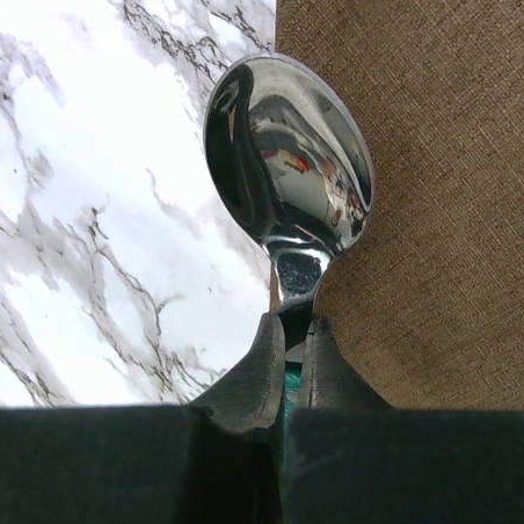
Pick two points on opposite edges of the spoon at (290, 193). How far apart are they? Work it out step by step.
Actual size ~ 4.1 cm
Opposite edges: (234, 218), (369, 159)
Apparent size = sqrt((369 - 234)**2 + (218 - 159)**2) = 147 px
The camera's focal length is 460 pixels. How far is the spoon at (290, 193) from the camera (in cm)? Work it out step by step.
Distance from the camera = focal length * actual size / apparent size = 460 * 4.1 / 147 = 12.8 cm
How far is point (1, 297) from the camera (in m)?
0.25
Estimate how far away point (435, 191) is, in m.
0.15
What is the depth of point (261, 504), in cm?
6.2
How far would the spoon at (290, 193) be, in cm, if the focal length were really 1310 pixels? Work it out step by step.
Distance from the camera = focal length * actual size / apparent size = 1310 * 4.1 / 147 = 36.5 cm
